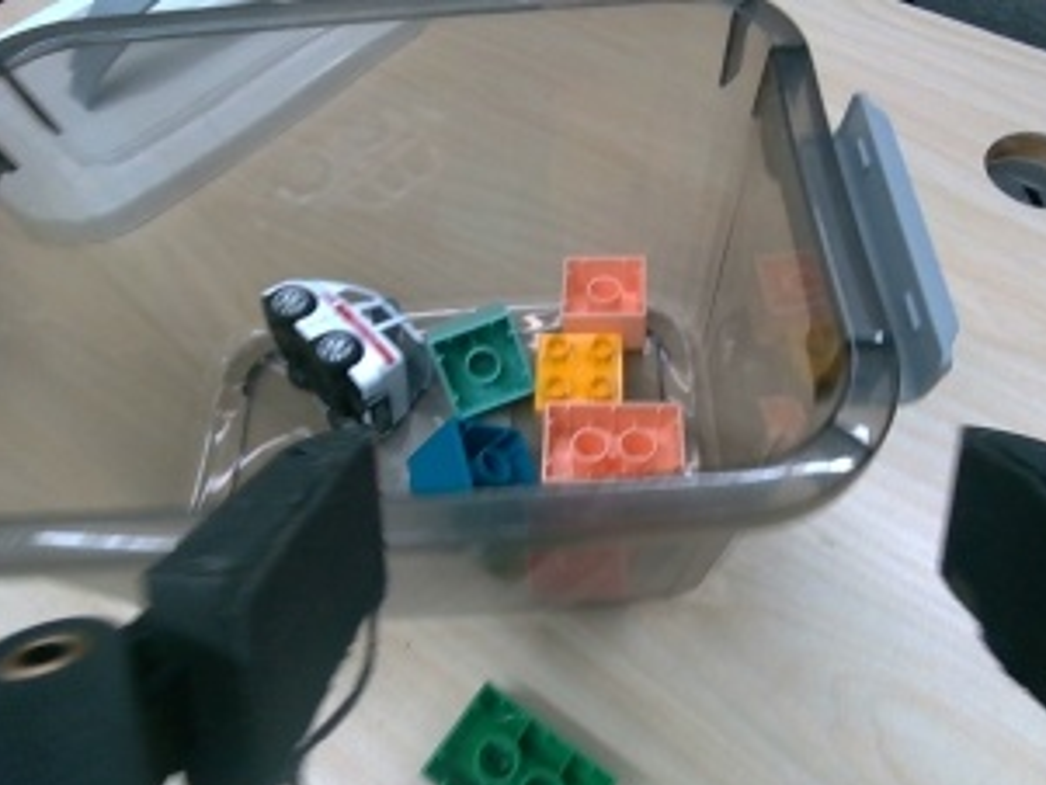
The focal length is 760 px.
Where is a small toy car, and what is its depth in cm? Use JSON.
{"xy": [349, 342], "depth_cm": 25.9}
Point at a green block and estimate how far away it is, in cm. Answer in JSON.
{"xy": [519, 776], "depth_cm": 21.9}
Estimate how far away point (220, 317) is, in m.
0.314
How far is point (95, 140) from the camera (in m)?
0.234
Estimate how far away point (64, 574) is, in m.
0.139
